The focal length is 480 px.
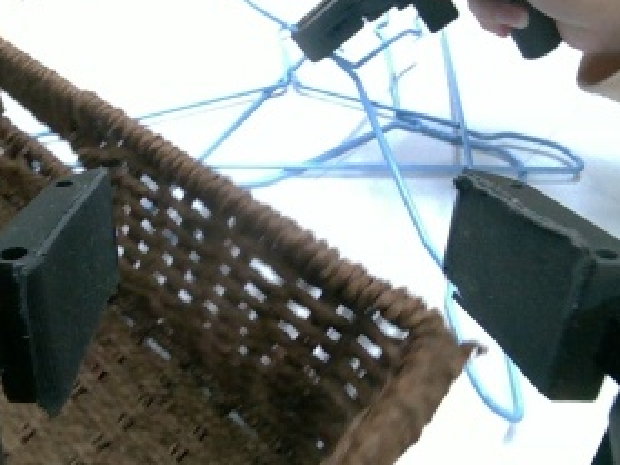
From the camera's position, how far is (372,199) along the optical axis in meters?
0.317

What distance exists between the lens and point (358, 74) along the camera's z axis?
0.421 meters

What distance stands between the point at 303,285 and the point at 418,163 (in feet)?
0.784

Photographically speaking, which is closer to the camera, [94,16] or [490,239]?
[490,239]

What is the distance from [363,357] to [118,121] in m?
0.108

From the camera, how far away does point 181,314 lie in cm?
18.5

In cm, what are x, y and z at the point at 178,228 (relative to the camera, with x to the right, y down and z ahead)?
(-4.5, -0.2, 16.1)

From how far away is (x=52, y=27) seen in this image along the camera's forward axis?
1.319ft

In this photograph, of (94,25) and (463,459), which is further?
(94,25)

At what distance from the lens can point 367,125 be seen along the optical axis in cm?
37.3

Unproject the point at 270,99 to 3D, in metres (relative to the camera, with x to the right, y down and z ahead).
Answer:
(-0.032, -0.104, 0.376)

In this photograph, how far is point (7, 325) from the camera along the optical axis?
2.70 inches

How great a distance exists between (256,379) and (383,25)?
0.417 m

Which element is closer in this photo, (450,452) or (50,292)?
(50,292)

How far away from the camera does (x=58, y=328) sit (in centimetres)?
7.5

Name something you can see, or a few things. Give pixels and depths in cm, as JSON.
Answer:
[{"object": "basket", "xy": [247, 268], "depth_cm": 14.5}]

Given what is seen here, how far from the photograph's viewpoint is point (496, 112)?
411mm

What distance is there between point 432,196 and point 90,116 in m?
0.228
